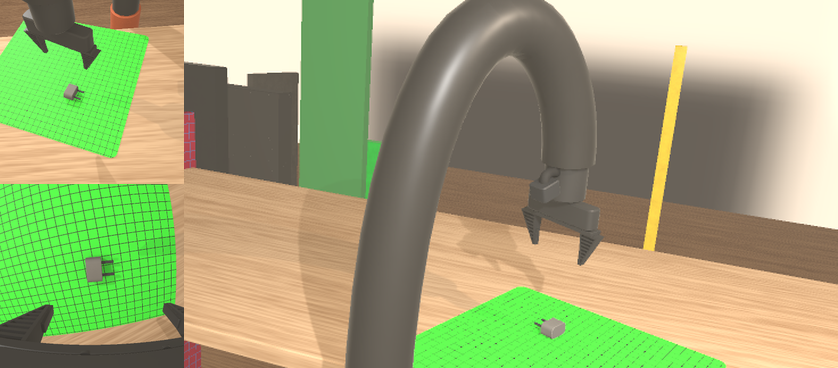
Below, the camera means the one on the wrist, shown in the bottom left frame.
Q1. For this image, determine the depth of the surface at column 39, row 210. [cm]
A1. About 20.7 centimeters.

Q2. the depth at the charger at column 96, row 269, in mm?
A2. The camera is 217 millimeters from the charger at column 96, row 269.

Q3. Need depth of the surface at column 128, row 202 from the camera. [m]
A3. I'd say 0.208 meters.

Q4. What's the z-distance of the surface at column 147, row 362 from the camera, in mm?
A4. It's about 47 millimeters away.

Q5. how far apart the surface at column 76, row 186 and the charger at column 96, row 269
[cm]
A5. Somewhere around 12.4 centimeters.

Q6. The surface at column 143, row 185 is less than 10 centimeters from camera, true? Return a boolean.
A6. False

